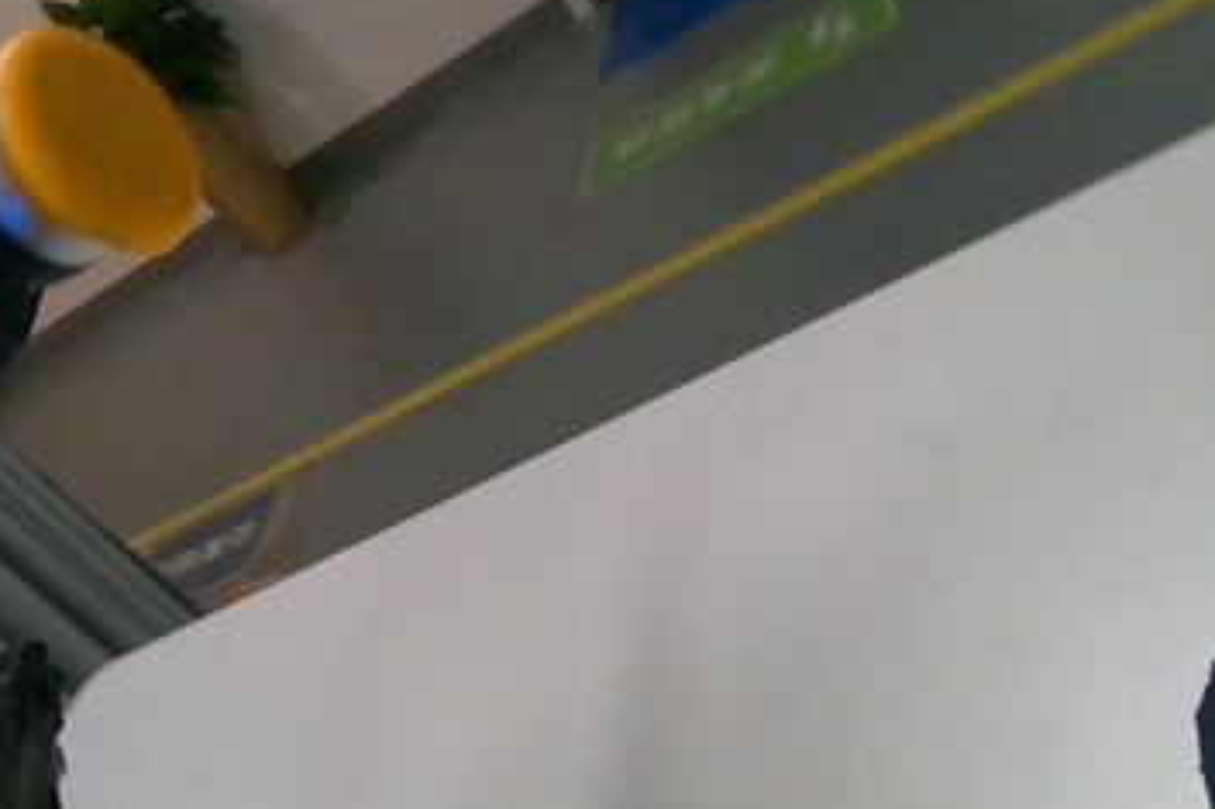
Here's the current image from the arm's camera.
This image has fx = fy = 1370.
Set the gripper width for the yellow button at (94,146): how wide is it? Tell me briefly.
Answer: 37 millimetres or so.
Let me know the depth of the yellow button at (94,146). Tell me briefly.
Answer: 200 millimetres.
